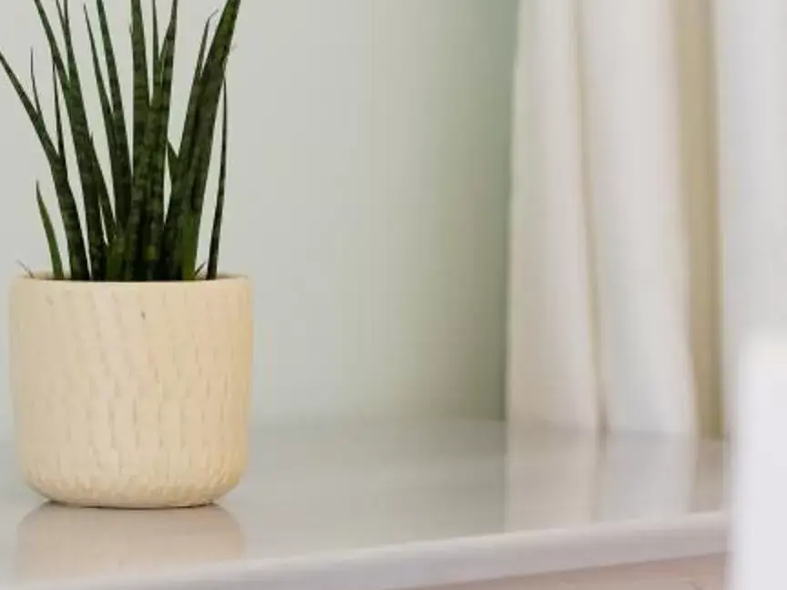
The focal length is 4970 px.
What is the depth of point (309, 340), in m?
3.026
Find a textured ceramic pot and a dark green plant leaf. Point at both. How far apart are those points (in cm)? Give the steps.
Textured ceramic pot: pixel (129, 389), depth: about 250.4 cm
Dark green plant leaf: pixel (83, 137), depth: about 254.4 cm
Gap in the image plane: about 12.9 cm
Depth gap = 254.4 - 250.4 = 4.0 cm
Straight-line distance = sqrt(gap in the image plane^2 + depth gap^2) = sqrt(12.9^2 + 4.0^2) = 13.5 cm
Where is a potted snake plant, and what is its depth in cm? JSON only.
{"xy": [132, 247], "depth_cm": 255.1}
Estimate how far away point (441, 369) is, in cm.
310.8
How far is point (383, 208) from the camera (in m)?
3.068
